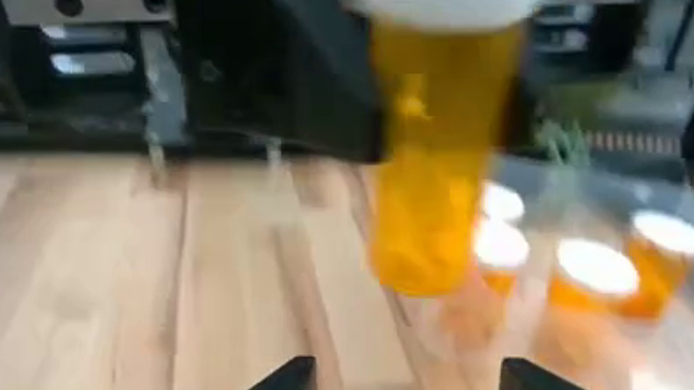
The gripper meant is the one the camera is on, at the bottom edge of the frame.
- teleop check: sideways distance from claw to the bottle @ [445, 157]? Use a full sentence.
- I need to move sideways to line up with the bottle @ [445, 157], and the move is 0.4 cm to the right.
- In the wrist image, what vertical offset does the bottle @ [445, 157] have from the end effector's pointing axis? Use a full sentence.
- Seen from the wrist camera, the bottle @ [445, 157] sits off the gripper axis vertically, at 4.1 cm up.
